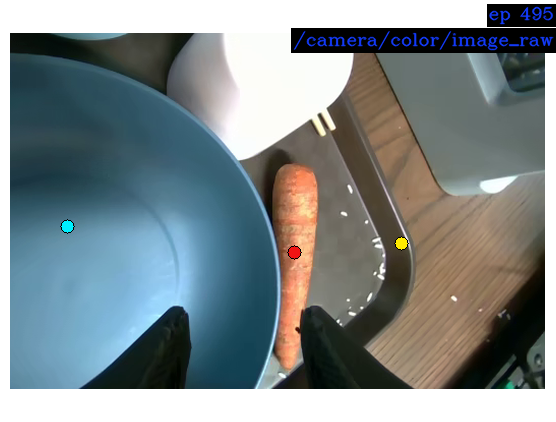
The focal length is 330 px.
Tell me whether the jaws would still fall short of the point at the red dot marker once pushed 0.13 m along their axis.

nope

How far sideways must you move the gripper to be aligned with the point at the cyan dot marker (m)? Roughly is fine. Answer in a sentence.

Compared with the fingertips, the point at the cyan dot marker sits off to the side by 0.09 m left.

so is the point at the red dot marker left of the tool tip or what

nope

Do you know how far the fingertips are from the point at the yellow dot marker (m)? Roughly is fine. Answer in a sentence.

The separation between the fingertips and the point at the yellow dot marker measures 0.18 m.

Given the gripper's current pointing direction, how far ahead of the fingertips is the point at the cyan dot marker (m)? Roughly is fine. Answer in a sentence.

The fingertips would draw even with the point at the cyan dot marker after a forward move of 0.08 m.

